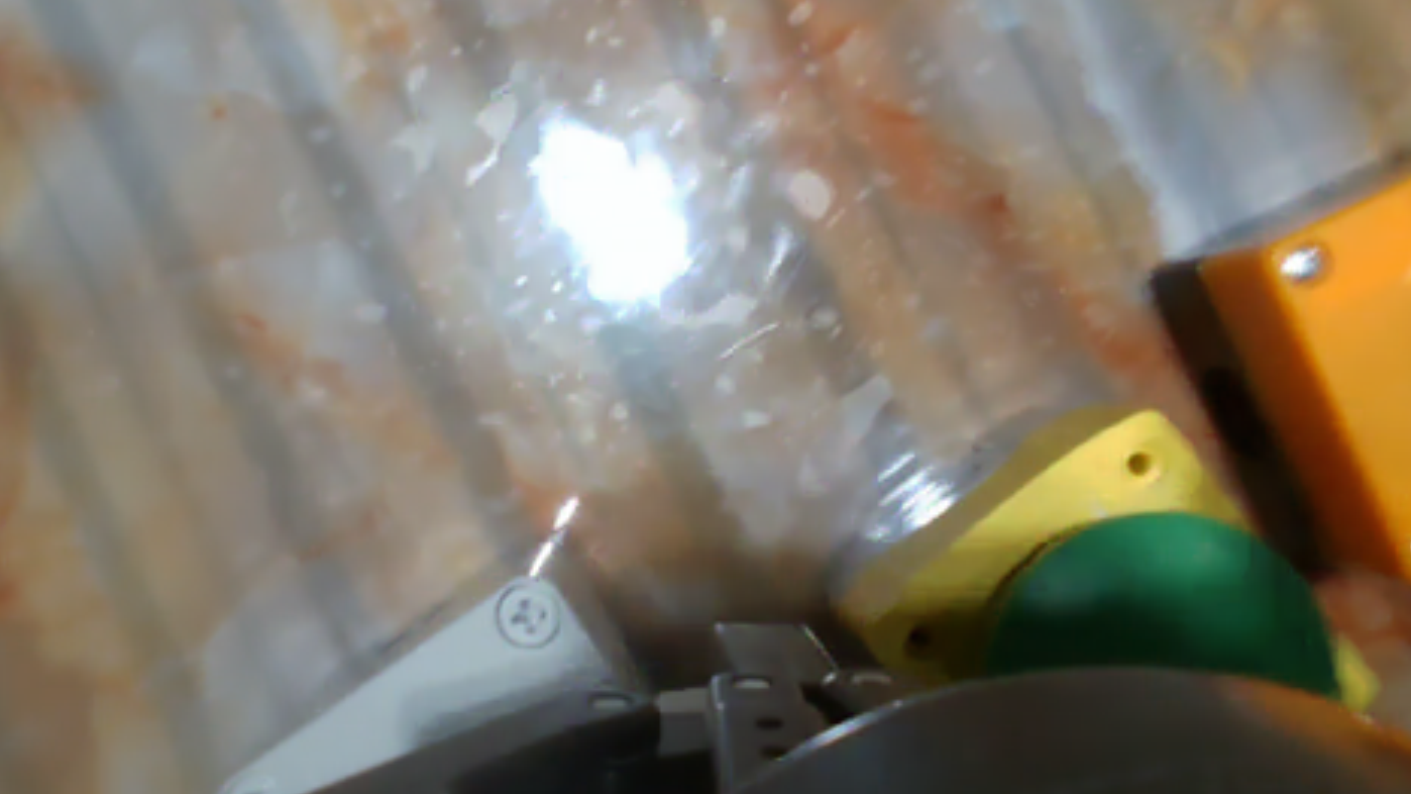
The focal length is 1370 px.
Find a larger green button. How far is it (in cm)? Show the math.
Location: (1158, 592)
Edge pixels: (1004, 588), (1319, 608)
Span in pixels = √((1319 - 1004)² + (608 - 588)²) = 316 px
Real span ≈ 5.3 cm
Distance from the camera = focal length · real span / span in pixels = 1370 · 5.3 / 316 = 23.0 cm
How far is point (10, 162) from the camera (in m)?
0.344
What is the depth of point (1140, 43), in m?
0.324
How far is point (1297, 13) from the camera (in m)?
0.321
